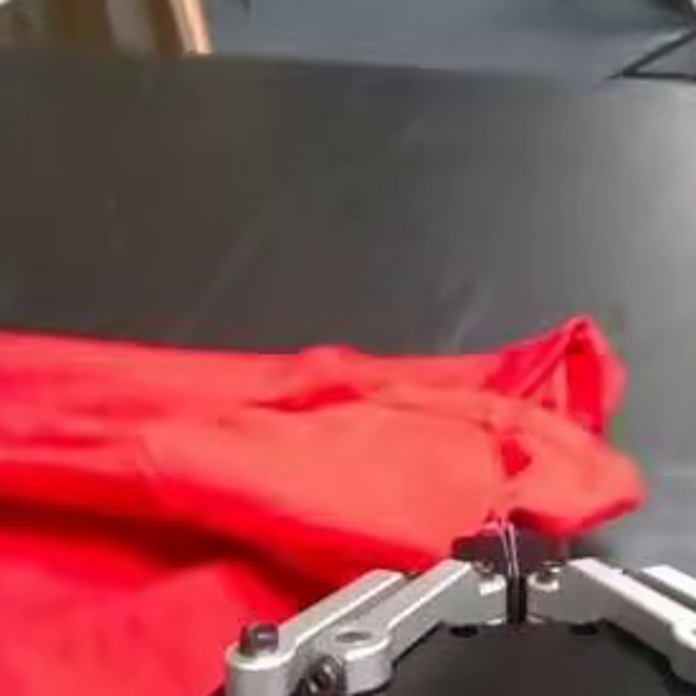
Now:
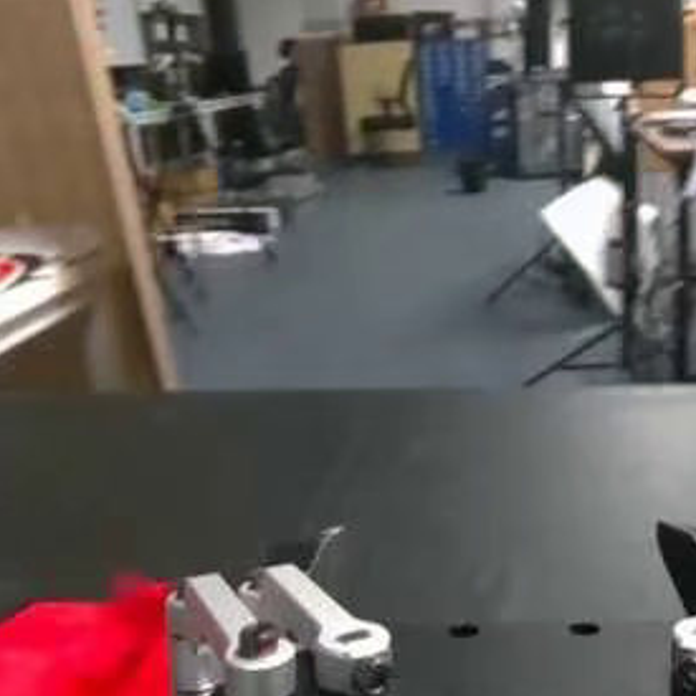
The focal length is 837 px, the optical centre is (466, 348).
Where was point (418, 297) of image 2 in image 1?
out of view
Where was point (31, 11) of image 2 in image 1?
out of view
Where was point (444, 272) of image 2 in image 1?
out of view
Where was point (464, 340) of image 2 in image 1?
[532, 35]
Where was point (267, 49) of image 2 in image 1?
out of view
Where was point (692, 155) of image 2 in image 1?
out of view
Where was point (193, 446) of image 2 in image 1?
[176, 114]
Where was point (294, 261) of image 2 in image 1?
out of view
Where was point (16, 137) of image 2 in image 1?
out of view
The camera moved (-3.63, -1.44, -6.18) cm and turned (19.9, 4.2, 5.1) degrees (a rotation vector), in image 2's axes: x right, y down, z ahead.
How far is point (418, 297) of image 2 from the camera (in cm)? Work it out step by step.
In image 1: out of view, so can't triangulate
Depth ≈ 369.4 cm
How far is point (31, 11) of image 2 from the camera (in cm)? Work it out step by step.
In image 1: out of view, so can't triangulate
Depth ≈ 135.7 cm
